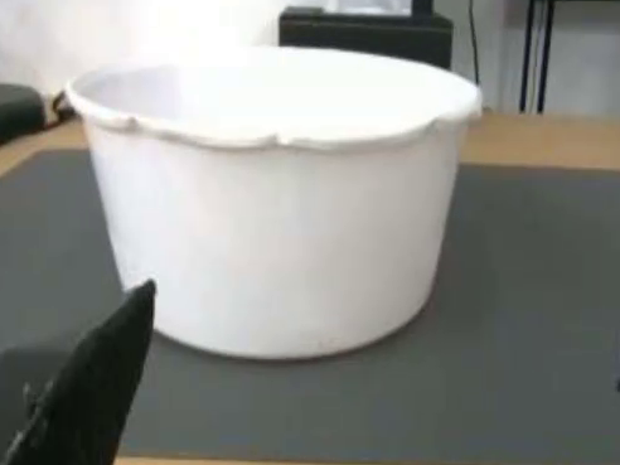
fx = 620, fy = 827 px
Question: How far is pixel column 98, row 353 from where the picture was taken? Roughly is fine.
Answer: ~11 cm.

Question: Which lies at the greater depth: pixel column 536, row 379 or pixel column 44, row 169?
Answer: Pixel column 44, row 169.

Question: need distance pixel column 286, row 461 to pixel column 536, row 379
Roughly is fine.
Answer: ~14 cm.

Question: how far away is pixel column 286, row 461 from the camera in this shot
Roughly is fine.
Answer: ~26 cm.

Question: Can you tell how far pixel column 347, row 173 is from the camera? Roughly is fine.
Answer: ~29 cm.

